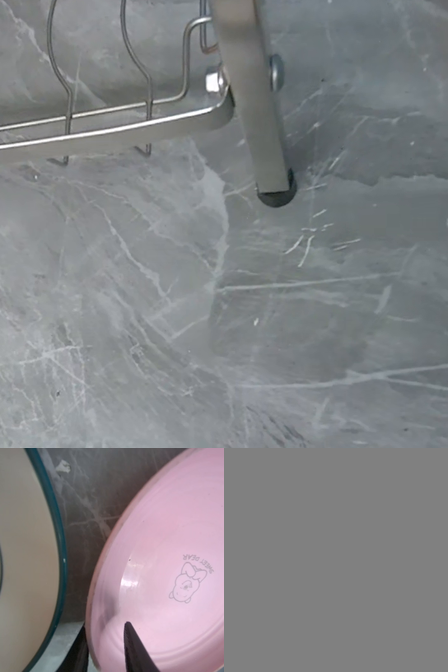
For my depth test, please say which of point column 254, row 295 and point column 271, row 73 is the farther object. point column 254, row 295
Camera distance of point column 249, row 344 in mm? A rough figure will do. 230mm
Depth to point column 294, row 50, please. Report lengths in mm. A rough figure will do. 265mm
please estimate depth for point column 254, row 330
Report lengths in mm. A rough figure will do. 232mm
